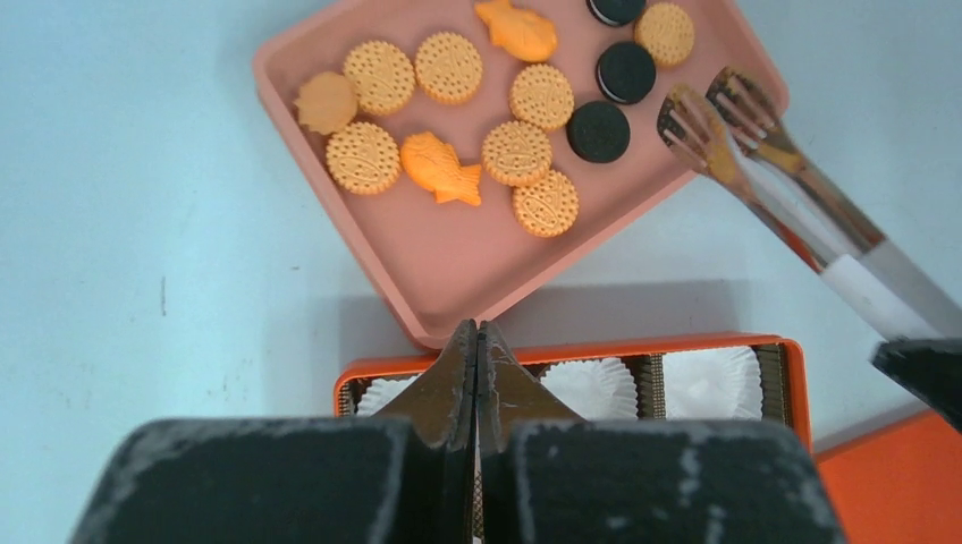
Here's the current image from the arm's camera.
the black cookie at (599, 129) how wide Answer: Approximately 49 millimeters.
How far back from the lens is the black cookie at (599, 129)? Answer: 359 millimeters, roughly.
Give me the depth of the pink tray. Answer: Around 344 millimeters.
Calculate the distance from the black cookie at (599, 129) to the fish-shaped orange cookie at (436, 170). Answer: My estimate is 127 millimeters.
